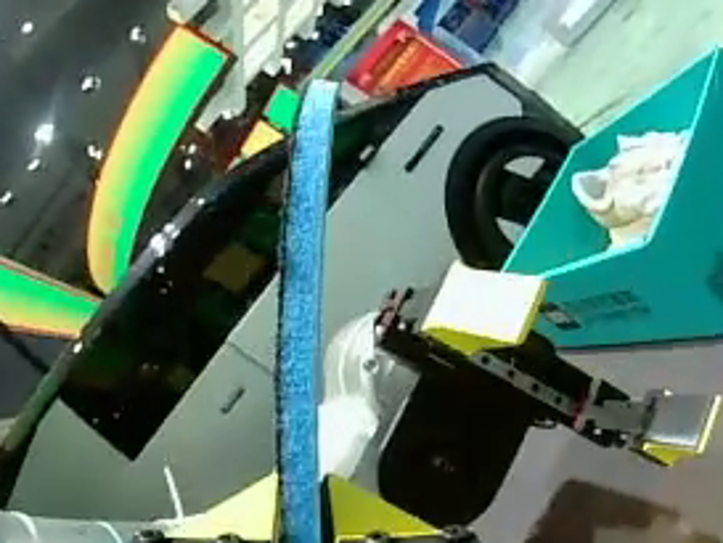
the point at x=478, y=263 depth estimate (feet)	9.4
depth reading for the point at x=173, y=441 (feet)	8.1
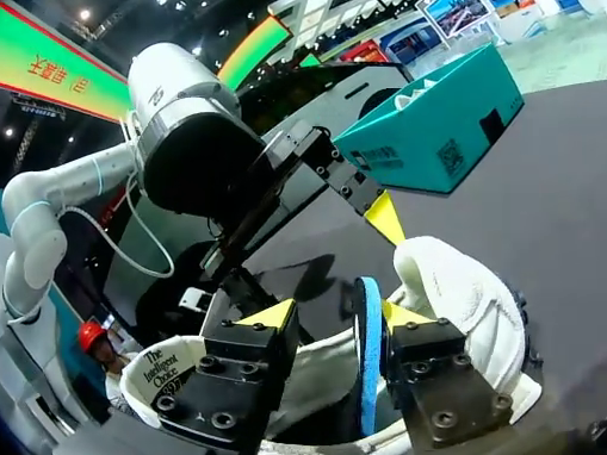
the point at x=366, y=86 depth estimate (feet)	7.8
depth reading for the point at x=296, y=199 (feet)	8.5
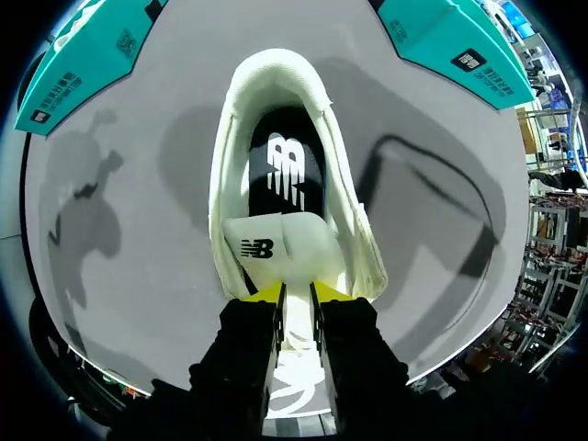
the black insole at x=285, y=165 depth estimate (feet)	0.5
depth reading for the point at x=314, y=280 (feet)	0.3
